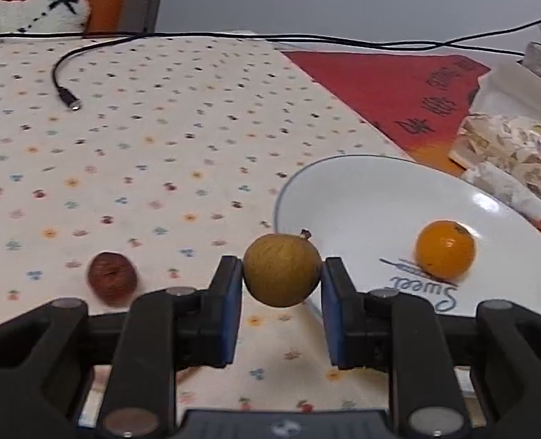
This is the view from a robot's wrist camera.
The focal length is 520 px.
The camera sees the spot at pixel (7, 280) at a depth of 246 mm.
Of the spot at pixel (287, 358) and the spot at pixel (444, 354), the one in front from the camera's view is the spot at pixel (444, 354).
Behind the spot at pixel (211, 259), at a greater camera distance, sits the spot at pixel (157, 101), by 125 mm.
Relative to the camera, the spot at pixel (97, 174) sits at a depth of 334 mm.
